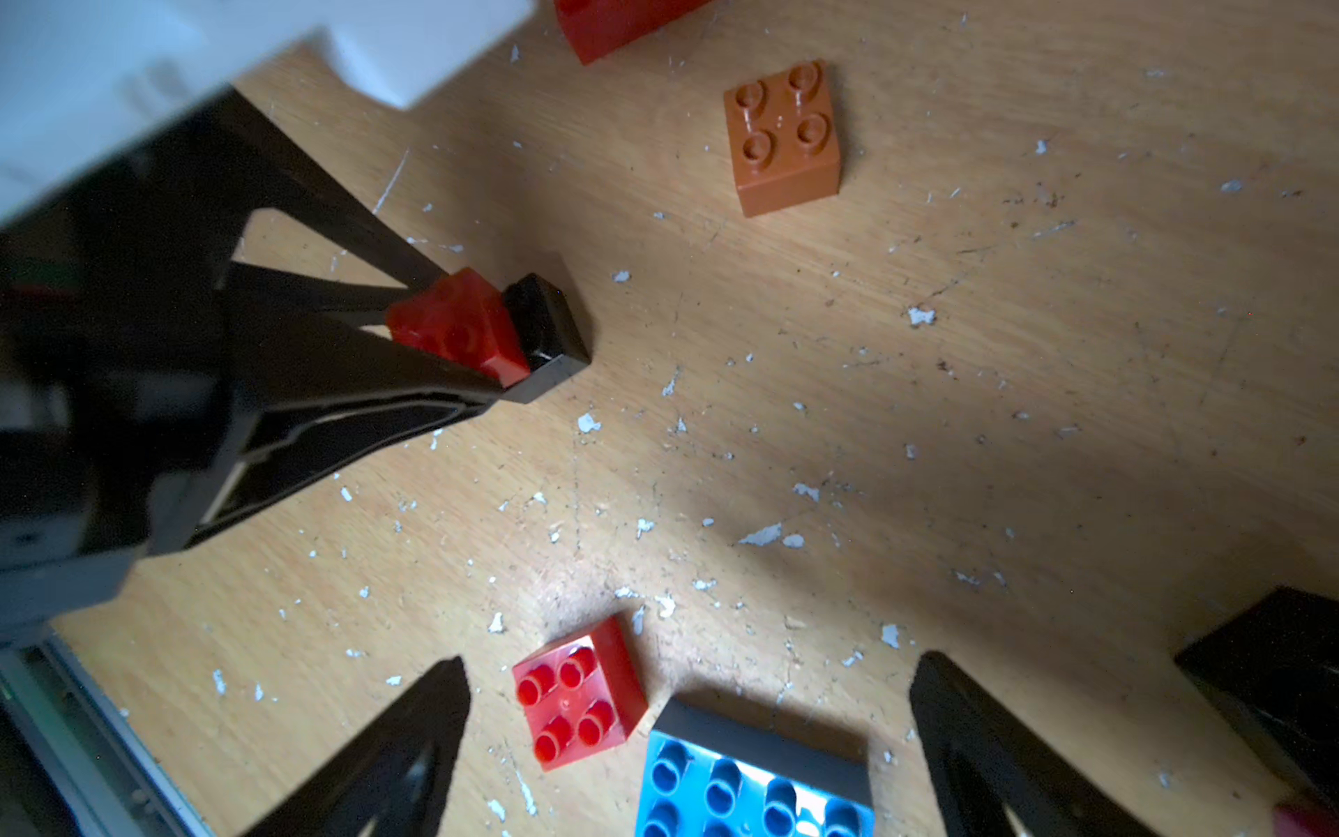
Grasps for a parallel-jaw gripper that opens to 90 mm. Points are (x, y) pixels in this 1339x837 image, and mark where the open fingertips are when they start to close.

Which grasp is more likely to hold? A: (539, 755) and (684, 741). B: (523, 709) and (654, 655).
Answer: B

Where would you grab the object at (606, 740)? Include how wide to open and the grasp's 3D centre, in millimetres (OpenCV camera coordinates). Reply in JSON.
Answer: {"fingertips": [[536, 794], [629, 560]], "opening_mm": 83, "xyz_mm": [-32, 84, 160]}

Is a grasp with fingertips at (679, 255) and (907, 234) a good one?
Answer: No

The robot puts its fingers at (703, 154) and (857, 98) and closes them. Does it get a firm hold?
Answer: Yes

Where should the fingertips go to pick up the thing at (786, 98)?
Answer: [[704, 175], [869, 129]]

